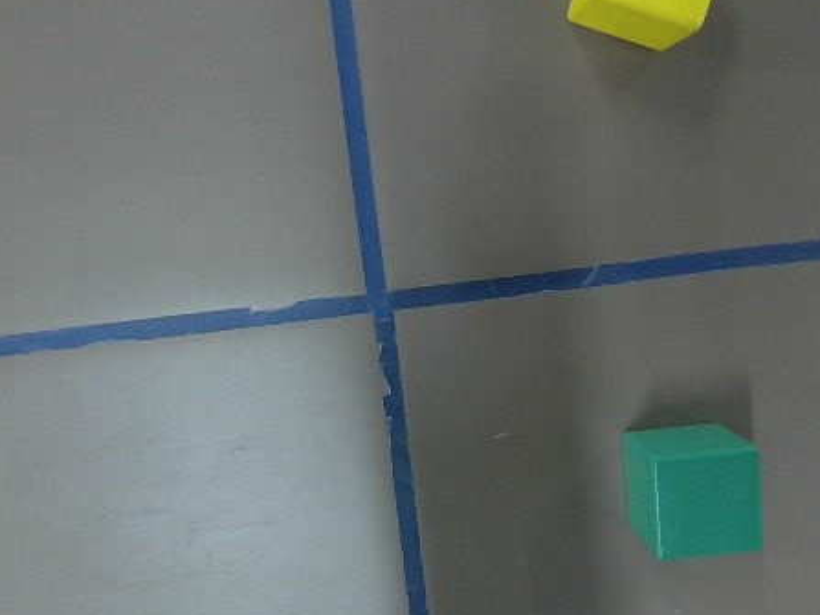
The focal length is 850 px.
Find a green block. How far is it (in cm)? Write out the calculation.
Location: (692, 478)
Endpoints: (628, 497), (760, 484)
Apparent span = sqrt((760 - 628)^2 + (497 - 484)^2) = 133 px
Actual span ≈ 6.2 cm
Depth = focal length * actual span / apparent span = 850 * 6.2 / 133 = 39.6 cm
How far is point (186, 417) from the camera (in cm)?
42.3
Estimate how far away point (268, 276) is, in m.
0.41
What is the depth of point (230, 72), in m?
0.40
